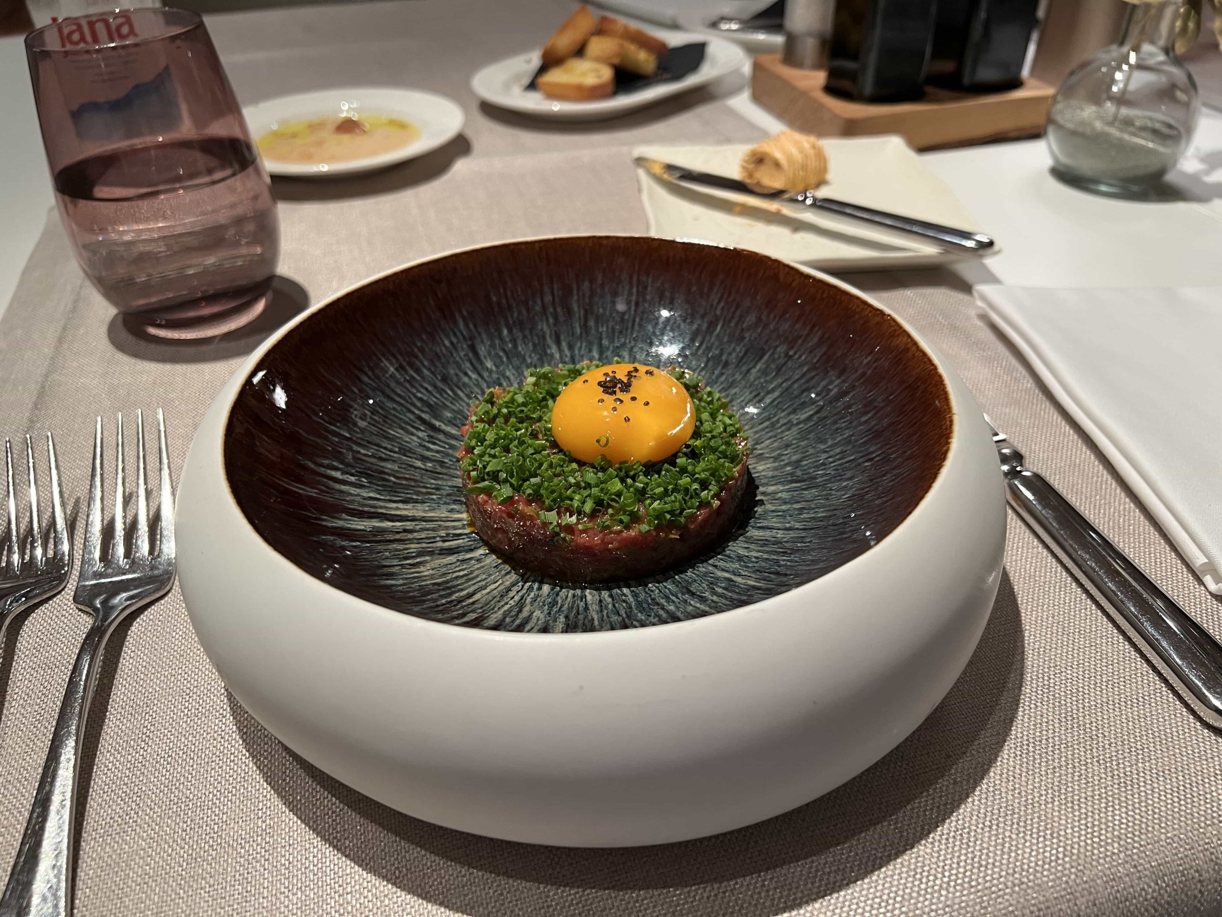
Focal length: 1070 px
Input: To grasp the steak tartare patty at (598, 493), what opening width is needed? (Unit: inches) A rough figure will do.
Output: 3
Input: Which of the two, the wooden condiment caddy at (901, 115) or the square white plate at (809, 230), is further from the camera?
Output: wooden condiment caddy
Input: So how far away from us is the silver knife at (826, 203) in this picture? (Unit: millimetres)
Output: 496
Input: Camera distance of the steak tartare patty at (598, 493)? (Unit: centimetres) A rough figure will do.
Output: 33
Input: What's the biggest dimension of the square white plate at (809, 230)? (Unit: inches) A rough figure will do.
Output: 6
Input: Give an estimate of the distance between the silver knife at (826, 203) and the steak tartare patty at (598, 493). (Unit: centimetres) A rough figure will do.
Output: 24
